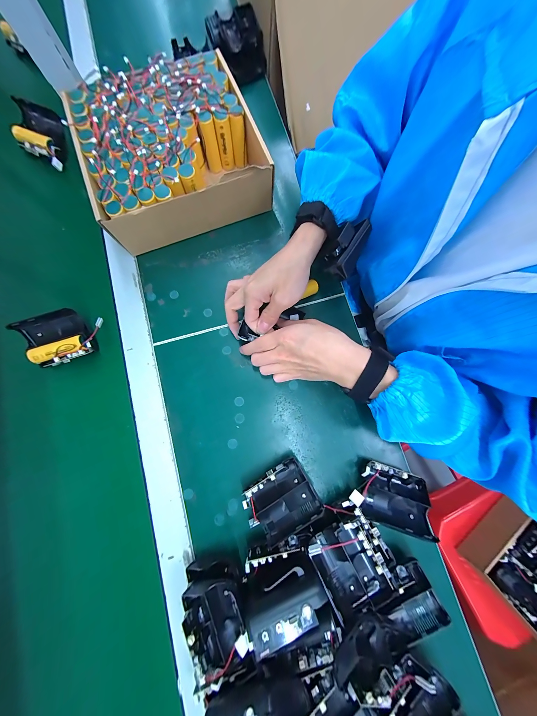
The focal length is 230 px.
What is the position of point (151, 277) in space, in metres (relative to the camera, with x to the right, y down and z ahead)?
(-0.183, -0.126, 0.355)

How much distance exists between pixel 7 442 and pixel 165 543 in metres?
0.54

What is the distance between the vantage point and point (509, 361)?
0.21 m

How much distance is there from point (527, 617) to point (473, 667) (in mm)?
372

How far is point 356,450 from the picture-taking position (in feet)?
1.03

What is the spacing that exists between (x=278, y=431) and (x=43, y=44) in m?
0.63

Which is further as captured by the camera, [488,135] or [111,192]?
[111,192]

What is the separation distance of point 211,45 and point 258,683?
923 millimetres

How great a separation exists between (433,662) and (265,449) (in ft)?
0.96

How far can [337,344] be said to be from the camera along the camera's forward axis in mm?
253

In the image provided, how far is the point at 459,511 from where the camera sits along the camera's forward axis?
558 millimetres

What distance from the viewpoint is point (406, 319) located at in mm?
276

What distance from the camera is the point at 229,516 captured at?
295 mm

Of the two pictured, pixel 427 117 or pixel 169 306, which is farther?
pixel 169 306

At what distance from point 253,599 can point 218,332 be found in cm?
30.8

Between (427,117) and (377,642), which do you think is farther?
(377,642)

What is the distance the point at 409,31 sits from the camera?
0.664 feet

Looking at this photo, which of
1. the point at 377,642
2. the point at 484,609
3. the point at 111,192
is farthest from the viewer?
the point at 484,609

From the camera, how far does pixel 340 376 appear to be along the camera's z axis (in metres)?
0.26

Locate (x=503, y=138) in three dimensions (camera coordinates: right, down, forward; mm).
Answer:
(144, -134, 139)

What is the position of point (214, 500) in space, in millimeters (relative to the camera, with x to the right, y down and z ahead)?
(-71, 188, 301)

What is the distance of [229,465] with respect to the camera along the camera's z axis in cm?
30.9

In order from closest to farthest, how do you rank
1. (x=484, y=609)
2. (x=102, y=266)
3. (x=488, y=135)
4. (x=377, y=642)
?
(x=488, y=135) < (x=377, y=642) < (x=484, y=609) < (x=102, y=266)
